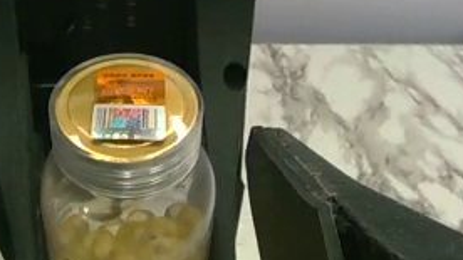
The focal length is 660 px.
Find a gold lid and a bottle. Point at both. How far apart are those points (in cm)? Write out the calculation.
Gold lid: pixel (78, 96), depth ≈ 17.2 cm
Bottle: pixel (126, 198), depth ≈ 16.3 cm
Offset in the image plane ≈ 2.8 cm
Depth offset = 17.2 − 16.3 = 0.9 cm
Straight-line distance = √(offset in the image plane² + depth offset²) = √(2.8² + 0.9²) = 2.9 cm
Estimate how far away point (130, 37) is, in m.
0.23
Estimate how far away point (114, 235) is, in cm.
16.8
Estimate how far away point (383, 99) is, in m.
0.80
